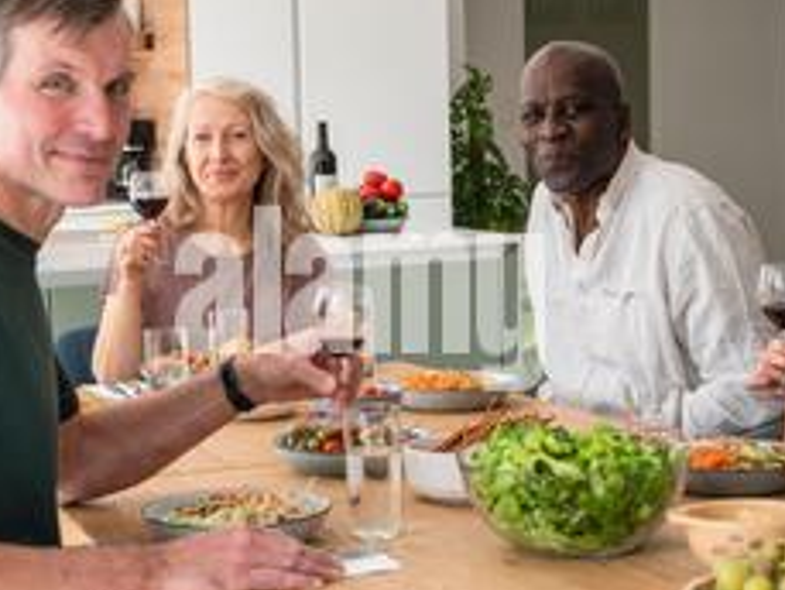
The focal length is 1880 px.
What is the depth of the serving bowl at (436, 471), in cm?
222.7
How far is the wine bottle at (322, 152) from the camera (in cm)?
575.4
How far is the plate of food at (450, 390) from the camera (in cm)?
290.6
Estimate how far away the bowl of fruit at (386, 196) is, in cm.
524.4
